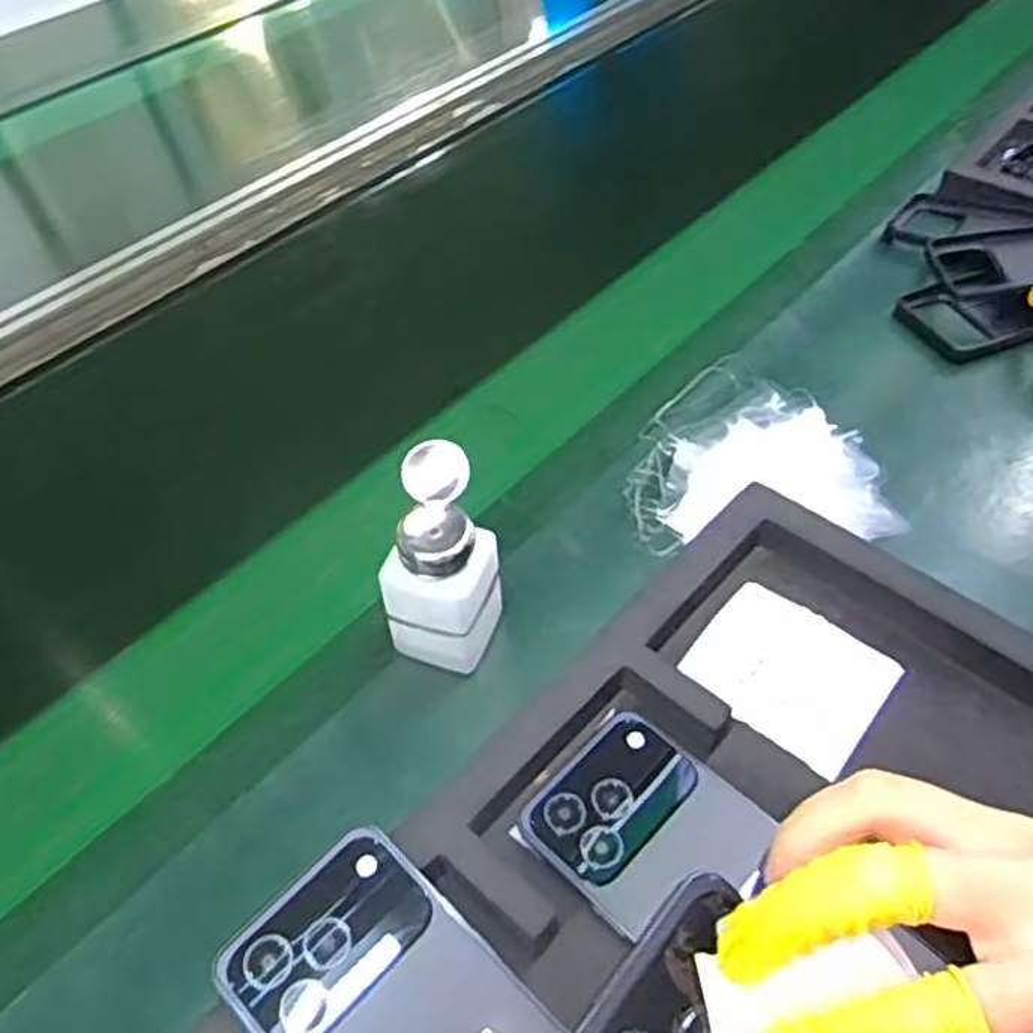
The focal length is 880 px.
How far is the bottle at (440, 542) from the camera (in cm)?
48.6
